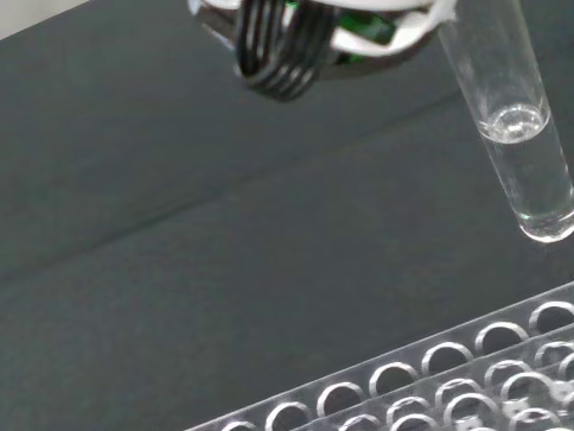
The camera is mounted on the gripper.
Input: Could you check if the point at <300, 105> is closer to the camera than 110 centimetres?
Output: yes
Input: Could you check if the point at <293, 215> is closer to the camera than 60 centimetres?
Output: yes
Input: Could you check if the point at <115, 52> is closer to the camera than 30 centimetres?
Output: no
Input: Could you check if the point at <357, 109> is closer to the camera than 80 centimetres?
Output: yes
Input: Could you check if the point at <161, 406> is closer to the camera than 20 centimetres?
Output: no
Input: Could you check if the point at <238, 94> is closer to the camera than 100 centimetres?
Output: yes
